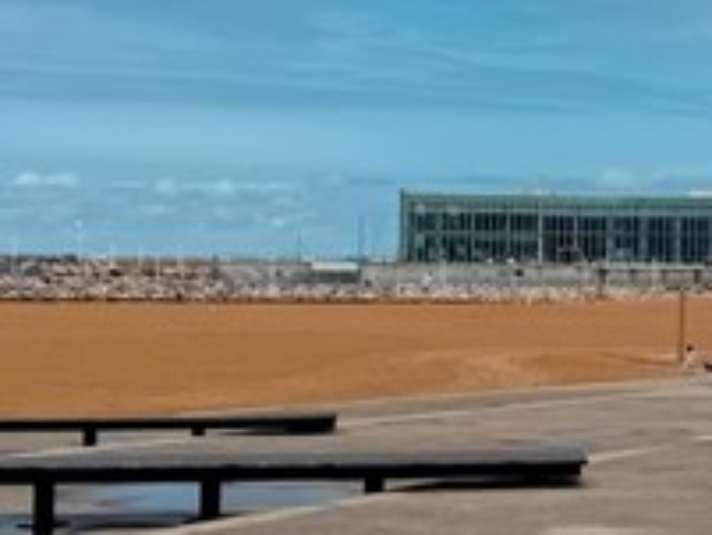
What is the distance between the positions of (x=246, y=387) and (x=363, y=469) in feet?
69.0

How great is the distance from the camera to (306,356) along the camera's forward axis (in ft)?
150

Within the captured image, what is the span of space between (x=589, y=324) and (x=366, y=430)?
5012 centimetres

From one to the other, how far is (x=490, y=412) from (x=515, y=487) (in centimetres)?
927

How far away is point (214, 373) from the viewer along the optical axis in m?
39.1

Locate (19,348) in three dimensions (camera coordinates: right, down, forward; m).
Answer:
(-7.40, 1.83, 48.71)

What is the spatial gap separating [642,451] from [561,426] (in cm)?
345

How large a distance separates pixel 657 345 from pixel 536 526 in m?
40.5

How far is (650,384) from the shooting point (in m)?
30.3

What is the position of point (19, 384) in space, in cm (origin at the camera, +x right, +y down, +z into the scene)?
(-530, 188, 3489)

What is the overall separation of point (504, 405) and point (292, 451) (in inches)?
393

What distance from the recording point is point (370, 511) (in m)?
12.7

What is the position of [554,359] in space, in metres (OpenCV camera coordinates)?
(3.87, 1.81, 40.84)

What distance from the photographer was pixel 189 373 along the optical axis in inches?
1536

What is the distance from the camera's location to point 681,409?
923 inches

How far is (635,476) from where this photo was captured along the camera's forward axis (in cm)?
1489

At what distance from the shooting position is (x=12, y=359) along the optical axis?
43.2 meters

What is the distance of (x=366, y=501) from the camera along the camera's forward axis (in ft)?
43.6
